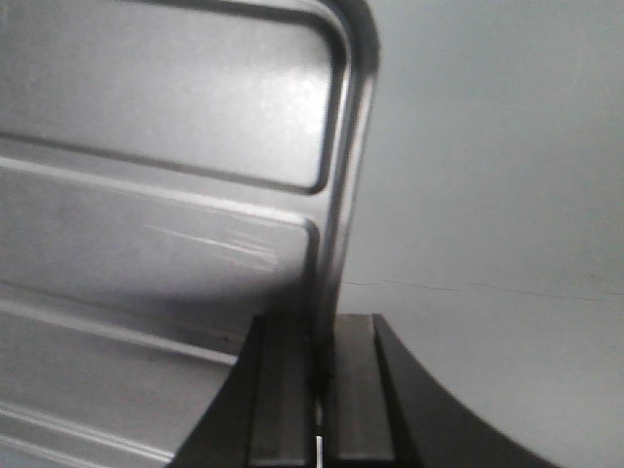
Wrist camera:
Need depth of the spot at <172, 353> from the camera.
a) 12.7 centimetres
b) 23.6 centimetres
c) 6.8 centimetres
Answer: a)
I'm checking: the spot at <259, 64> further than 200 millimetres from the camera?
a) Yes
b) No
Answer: b)
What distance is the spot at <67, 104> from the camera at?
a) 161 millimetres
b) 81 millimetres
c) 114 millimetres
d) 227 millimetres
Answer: c)
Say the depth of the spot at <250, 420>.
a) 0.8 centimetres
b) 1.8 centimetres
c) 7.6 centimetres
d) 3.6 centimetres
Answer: c)
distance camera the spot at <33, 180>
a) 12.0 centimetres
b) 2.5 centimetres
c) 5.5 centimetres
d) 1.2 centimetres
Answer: a)
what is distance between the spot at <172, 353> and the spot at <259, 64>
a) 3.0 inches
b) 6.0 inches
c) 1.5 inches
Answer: a)
